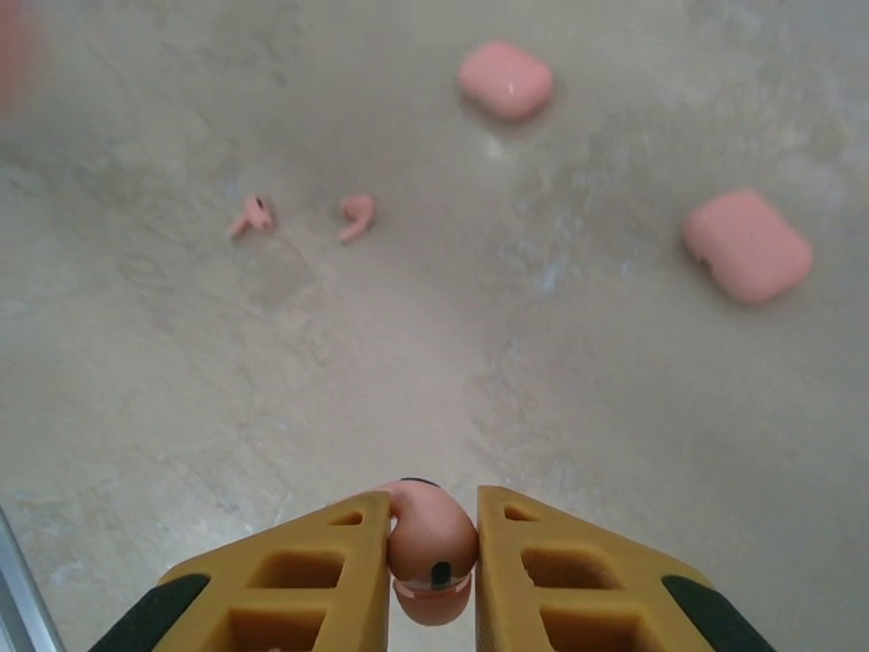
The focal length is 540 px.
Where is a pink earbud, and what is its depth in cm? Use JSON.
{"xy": [432, 539], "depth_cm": 8.2}
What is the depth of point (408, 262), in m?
0.317
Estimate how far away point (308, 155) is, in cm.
36.5
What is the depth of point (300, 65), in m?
0.405
